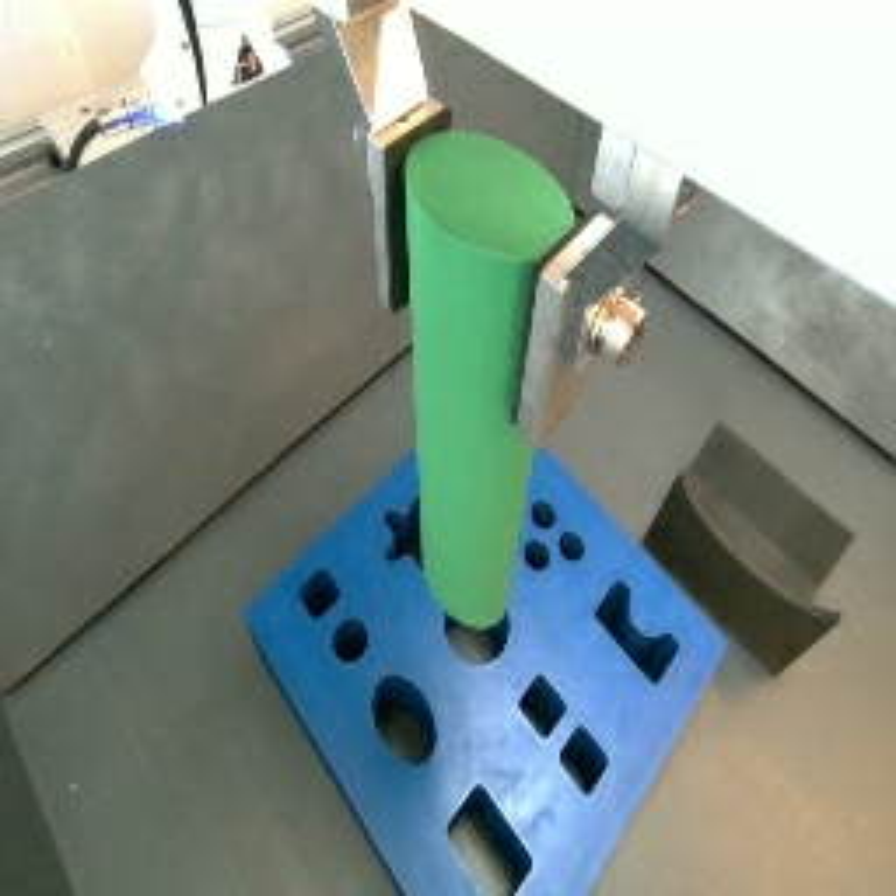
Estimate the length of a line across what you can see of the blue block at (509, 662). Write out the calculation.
Actual size ≈ 22.8 cm
Edge pixels: (354, 806), (634, 547)
Size in pixels = √((634 - 354)² + (806 - 547)²) = 381 px
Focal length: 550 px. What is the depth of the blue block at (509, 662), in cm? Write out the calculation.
Depth = focal length · actual size / size in pixels = 550 · 22.8 / 381 = 32.9 cm
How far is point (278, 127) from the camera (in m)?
0.45
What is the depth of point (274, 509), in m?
0.45
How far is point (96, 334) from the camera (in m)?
0.38
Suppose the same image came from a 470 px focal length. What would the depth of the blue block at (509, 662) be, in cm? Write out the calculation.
Depth = focal length · actual size / size in pixels = 470 · 22.8 / 381 = 28.1 cm
